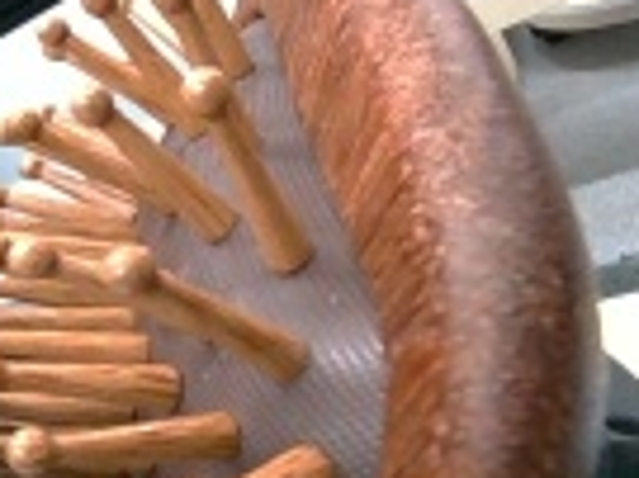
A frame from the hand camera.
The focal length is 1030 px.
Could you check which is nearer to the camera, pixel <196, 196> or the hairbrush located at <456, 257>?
hairbrush located at <456, 257>

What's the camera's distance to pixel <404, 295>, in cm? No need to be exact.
7

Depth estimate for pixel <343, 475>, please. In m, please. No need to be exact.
0.08

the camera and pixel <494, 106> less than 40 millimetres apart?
No

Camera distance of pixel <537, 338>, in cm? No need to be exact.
7

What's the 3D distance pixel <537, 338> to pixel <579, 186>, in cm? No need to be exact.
155

